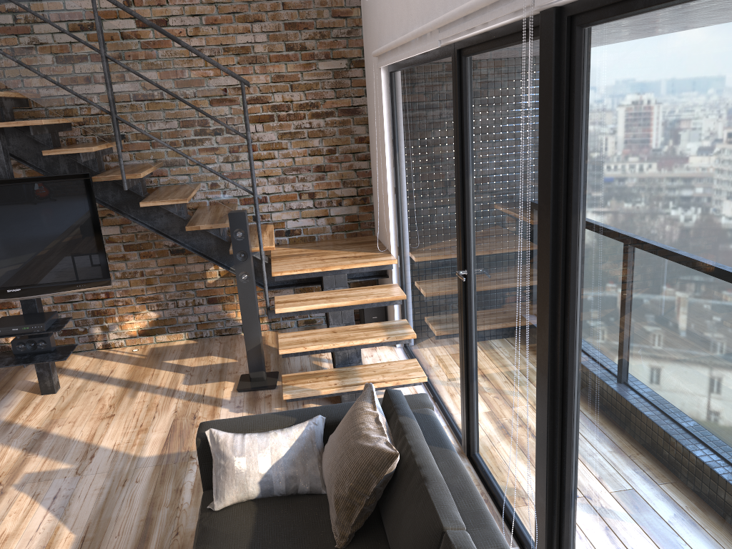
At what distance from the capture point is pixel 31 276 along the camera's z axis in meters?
4.09

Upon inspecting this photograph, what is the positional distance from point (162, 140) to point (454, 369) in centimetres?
228

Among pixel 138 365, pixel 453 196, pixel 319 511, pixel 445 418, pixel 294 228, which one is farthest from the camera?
pixel 294 228

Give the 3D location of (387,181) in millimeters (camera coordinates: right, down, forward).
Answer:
(151, -731, 4529)

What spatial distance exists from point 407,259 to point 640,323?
2.84 meters

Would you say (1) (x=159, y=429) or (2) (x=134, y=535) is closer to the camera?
(2) (x=134, y=535)

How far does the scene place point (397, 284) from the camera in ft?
14.8

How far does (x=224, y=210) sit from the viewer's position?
4.75m

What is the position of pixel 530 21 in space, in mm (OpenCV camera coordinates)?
(518, -829, 2003)

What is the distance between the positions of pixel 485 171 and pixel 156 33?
3171 mm

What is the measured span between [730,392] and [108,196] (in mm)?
4174

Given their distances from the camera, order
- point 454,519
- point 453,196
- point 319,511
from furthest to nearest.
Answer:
1. point 453,196
2. point 319,511
3. point 454,519

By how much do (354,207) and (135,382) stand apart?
7.13 ft

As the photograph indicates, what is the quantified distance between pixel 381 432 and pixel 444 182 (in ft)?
4.92

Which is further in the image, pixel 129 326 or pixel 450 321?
pixel 129 326

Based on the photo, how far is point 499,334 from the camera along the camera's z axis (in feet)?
8.92

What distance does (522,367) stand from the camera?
249 cm

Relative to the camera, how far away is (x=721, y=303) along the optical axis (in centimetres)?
131

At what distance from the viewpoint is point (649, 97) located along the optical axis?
4.86 feet

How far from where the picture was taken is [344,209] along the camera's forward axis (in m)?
5.23

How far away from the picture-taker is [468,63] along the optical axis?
2.74 m

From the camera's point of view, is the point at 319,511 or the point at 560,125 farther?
the point at 319,511

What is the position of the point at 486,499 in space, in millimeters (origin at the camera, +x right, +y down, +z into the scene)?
(565, 1009, 2974)
